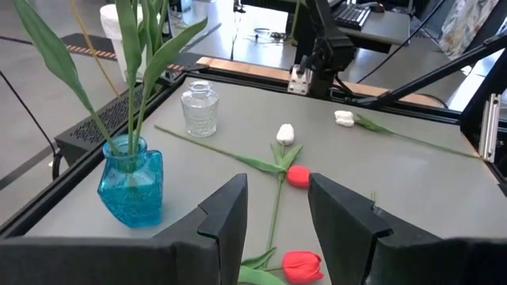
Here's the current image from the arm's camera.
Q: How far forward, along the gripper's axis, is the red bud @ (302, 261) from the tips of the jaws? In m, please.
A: Approx. 0.140 m
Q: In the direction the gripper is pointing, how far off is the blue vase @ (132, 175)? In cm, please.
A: Approx. 16.5 cm
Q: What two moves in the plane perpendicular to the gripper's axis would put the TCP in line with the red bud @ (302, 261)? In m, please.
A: Right by 0.044 m / down by 0.177 m
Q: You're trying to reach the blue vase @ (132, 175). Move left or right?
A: Left
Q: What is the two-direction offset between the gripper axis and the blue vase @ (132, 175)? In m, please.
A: Left by 0.151 m / down by 0.076 m
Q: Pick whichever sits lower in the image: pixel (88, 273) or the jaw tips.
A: Pixel (88, 273)
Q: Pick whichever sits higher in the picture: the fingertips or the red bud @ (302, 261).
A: The fingertips
